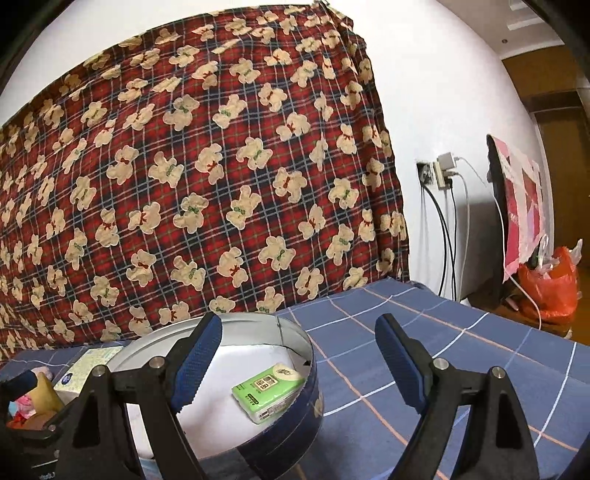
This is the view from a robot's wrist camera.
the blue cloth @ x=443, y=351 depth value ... 23 cm
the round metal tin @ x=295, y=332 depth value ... 28 cm
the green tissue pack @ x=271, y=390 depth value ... 20 cm
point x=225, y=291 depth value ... 44 cm
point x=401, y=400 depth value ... 18 cm
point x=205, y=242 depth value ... 42 cm
